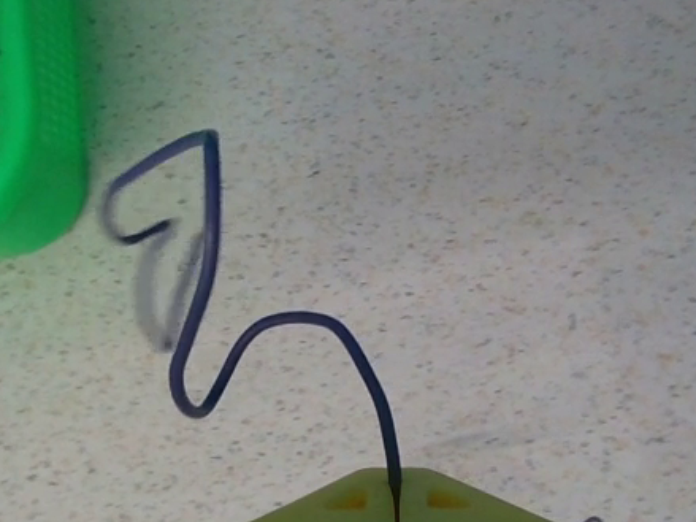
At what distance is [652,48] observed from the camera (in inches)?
12.51

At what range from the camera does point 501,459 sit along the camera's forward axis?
0.929 ft

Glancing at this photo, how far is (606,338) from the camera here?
0.944 feet

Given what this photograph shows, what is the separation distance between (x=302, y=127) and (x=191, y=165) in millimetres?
64

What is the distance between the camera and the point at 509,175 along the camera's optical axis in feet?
1.03

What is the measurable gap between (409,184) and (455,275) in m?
0.05

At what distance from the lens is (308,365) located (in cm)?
30.9

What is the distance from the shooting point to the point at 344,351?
1.010 feet

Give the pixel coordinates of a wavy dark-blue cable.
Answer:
(295, 318)

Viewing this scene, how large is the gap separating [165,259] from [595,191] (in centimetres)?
22.5

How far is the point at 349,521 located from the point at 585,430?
0.782 feet

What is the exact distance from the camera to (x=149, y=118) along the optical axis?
35.8cm

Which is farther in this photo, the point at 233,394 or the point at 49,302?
the point at 49,302

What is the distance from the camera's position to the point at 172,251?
0.34 meters

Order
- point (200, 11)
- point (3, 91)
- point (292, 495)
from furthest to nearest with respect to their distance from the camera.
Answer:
point (200, 11)
point (292, 495)
point (3, 91)

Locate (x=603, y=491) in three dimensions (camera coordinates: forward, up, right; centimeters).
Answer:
(27.2, -10.5, 11.6)

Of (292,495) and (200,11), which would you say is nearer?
(292,495)

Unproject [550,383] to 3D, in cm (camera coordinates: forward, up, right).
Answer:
(28.7, -5.8, 9.6)
